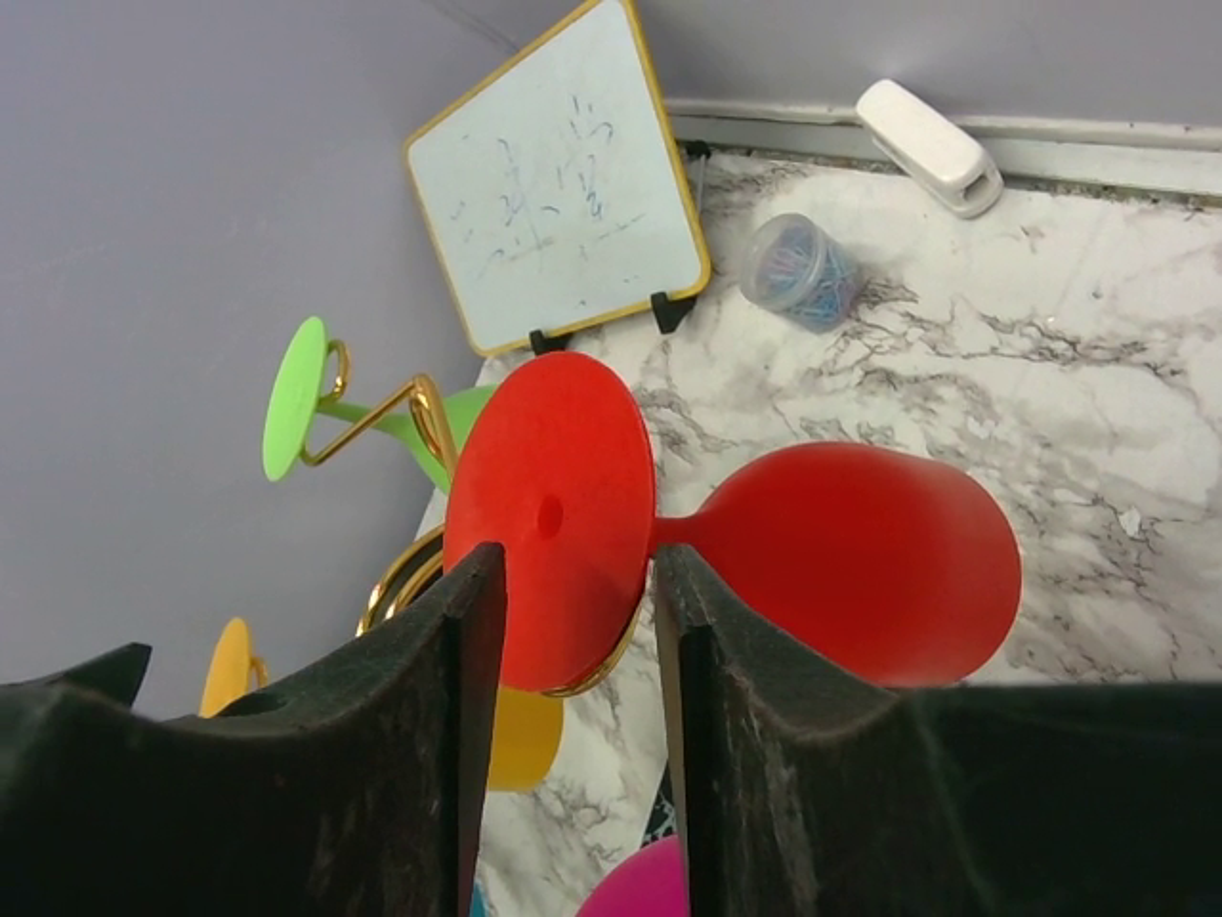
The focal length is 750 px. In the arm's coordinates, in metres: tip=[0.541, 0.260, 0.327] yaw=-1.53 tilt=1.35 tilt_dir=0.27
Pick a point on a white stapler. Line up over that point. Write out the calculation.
White stapler: at (930, 149)
Spot straight below the gripper: (599, 558)
Error right in the picture: about 0.004 m
Error up in the picture: about 0.272 m
Picture right, in the arm's axes = (cos(yaw), sin(yaw)) = (cos(-1.53), sin(-1.53)) = (0.041, -0.999)
Picture up, in the arm's axes = (-sin(yaw), cos(yaw)) = (0.999, 0.041)
Move = error right * picture right + error up * picture up = 0.004 * (0.041, -0.999) + 0.272 * (0.999, 0.041) = (0.272, 0.007) m
Target = tip + move = (0.541, 0.260) + (0.272, 0.007) = (0.813, 0.267) m
Distance to move = sqrt(0.272^2 + 0.007^2) = 0.272 m
Lined up to begin with (within 0.02 m)? 0.272 >= 0.02, so no
